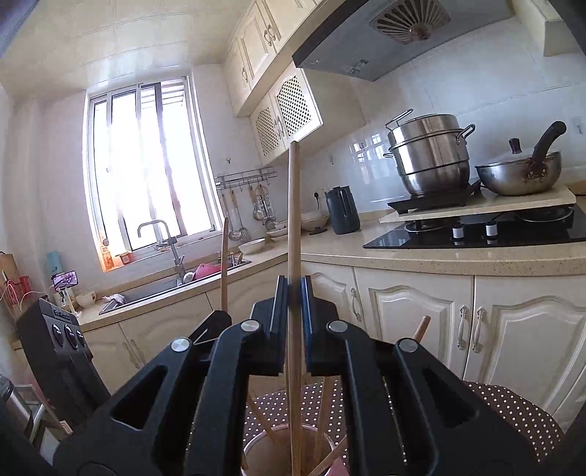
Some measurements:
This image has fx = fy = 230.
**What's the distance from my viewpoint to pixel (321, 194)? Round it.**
Approximately 168 centimetres.

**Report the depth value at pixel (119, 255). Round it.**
Approximately 114 centimetres.

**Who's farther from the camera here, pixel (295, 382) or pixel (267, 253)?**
Pixel (267, 253).

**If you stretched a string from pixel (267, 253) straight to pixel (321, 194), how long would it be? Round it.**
Approximately 73 centimetres.

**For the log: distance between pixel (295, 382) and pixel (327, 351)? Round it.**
Approximately 7 centimetres.

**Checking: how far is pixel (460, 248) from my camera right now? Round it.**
Approximately 44 centimetres.

